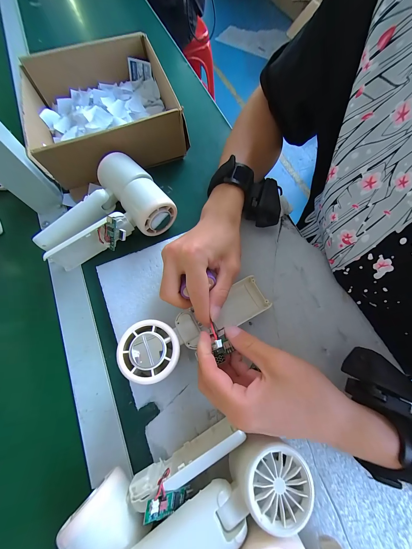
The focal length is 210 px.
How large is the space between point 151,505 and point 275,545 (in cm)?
9.2

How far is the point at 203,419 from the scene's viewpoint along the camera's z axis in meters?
0.221

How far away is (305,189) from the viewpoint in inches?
49.80

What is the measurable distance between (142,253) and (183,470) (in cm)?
22.7

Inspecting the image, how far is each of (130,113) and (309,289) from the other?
38.6cm

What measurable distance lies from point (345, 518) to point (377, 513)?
0.030 metres

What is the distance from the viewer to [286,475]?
164 mm

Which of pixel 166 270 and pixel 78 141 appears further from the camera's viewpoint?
pixel 78 141

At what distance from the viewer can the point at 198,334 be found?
0.222m

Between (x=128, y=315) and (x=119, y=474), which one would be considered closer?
(x=119, y=474)

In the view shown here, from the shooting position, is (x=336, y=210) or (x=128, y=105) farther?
(x=128, y=105)

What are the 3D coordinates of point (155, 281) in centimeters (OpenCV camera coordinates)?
(-6.4, 0.9, 26.9)

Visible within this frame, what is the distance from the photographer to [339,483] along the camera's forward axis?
0.661 feet

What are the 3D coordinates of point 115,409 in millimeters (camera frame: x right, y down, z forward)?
(-101, 150, 236)

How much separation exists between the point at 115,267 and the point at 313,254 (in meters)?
0.259

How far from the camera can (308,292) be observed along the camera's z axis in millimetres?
264

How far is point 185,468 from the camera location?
0.566 ft

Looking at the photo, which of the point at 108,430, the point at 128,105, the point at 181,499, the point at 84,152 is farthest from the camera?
the point at 128,105

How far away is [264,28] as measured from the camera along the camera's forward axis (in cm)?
190.5

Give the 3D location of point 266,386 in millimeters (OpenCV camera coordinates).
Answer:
(47, 85, 162)

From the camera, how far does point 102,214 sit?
0.955ft

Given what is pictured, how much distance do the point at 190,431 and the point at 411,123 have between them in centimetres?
33.5

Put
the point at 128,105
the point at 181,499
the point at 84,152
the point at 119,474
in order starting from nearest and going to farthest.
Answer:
the point at 181,499 < the point at 119,474 < the point at 84,152 < the point at 128,105
